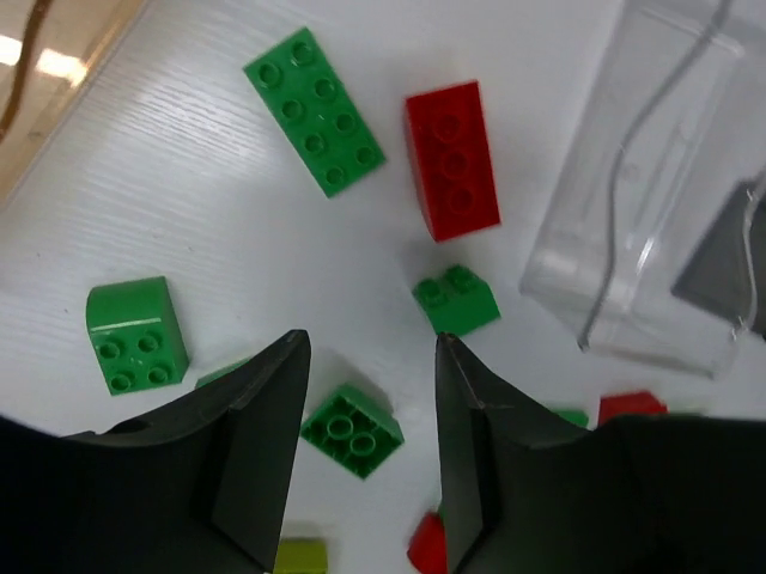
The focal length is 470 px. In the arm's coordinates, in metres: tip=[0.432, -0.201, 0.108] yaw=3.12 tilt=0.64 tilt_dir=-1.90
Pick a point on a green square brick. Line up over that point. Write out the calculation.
Green square brick: at (350, 427)
Going straight down, the gripper lands at: (332, 276)
Offset right in the picture ≈ 0.005 m
Offset up in the picture ≈ -0.075 m
Picture right, in the arm's axes = (cos(yaw), sin(yaw)) = (cos(3.12), sin(3.12)) = (-1.000, 0.022)
Picture up, in the arm's axes = (-sin(yaw), cos(yaw)) = (-0.022, -1.000)
Move = offset right * picture right + offset up * picture up = 0.005 * (-1.000, 0.022) + (-0.075) * (-0.022, -1.000) = (-0.003, 0.075) m
New position = tip + move = (0.432, -0.201) + (-0.003, 0.075) = (0.429, -0.126) m
Length of the move = sqrt((-0.003)^2 + 0.075^2) = 0.075 m
Lined up before moving (within 0.02 m)? 0.075 >= 0.02, so no
